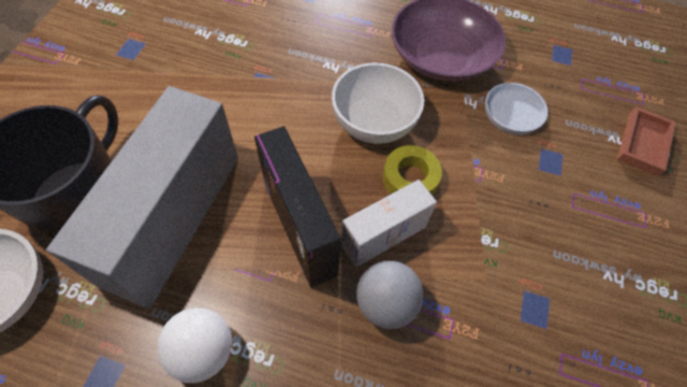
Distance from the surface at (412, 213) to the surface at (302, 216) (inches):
4.0 in
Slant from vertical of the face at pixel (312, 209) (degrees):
90°
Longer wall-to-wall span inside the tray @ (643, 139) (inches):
2.6 in
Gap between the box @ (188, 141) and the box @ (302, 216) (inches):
1.6 in
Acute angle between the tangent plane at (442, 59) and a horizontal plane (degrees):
0°
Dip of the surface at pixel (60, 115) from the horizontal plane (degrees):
88°
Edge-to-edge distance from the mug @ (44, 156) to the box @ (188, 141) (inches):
0.7 in
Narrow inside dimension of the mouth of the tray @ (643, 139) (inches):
1.4 in
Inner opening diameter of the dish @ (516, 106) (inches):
2.6 in
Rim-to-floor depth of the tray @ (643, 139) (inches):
0.3 in
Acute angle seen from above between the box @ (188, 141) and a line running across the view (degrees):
70°
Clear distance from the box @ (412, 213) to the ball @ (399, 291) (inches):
0.6 in
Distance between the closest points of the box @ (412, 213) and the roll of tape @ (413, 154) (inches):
0.2 in
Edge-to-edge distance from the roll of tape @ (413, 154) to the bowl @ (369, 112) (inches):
0.3 in
